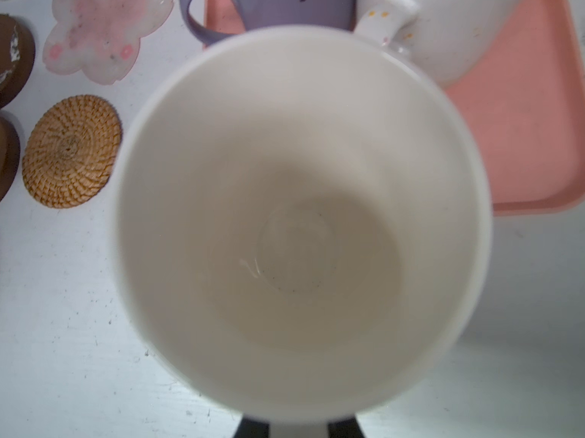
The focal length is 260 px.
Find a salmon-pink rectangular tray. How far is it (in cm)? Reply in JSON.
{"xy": [521, 99], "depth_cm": 17.8}
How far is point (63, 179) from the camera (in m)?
0.238
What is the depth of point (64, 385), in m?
0.210
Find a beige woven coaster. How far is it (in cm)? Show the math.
Position in the image: (75, 137)
Opposite edges: (54, 207), (88, 95)
Size in the image = √((88 − 54)² + (207 − 95)²) = 117 px
True size ≈ 10.6 cm
Depth = focal length × true size ÷ size in the image = 260 × 10.6 ÷ 117 = 23.6 cm
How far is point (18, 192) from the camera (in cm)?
25.3
